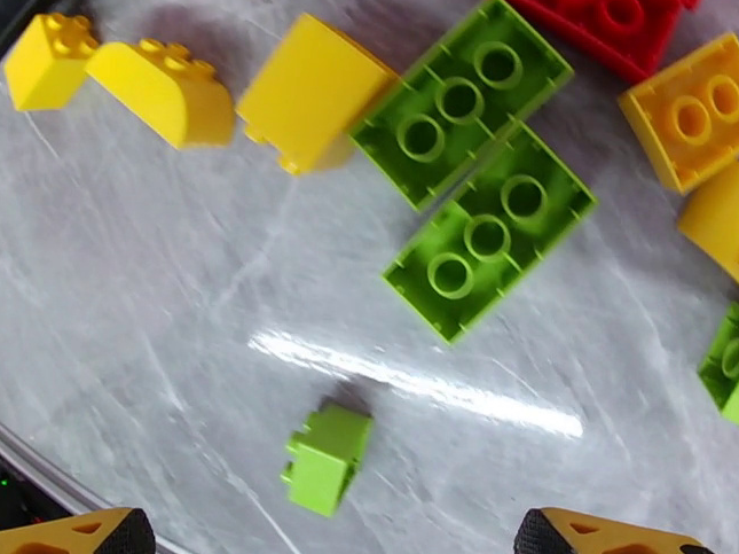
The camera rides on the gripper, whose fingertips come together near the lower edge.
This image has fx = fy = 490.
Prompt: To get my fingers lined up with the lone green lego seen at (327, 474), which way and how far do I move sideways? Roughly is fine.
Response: 4 millimetres left

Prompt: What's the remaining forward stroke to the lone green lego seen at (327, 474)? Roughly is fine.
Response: 64 millimetres

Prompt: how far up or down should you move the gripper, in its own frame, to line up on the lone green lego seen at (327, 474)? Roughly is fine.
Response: 49 millimetres down

